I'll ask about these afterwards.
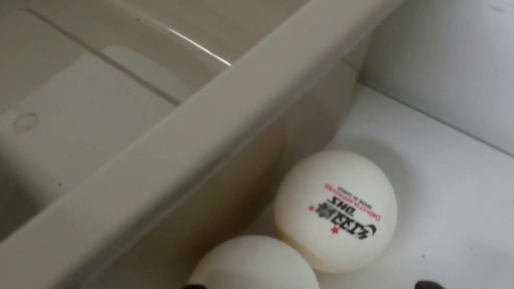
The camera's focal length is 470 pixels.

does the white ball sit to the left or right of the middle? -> Right
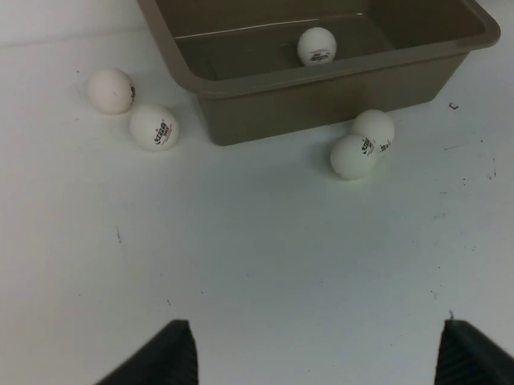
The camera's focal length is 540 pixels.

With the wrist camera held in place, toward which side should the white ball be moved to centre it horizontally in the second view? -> Right
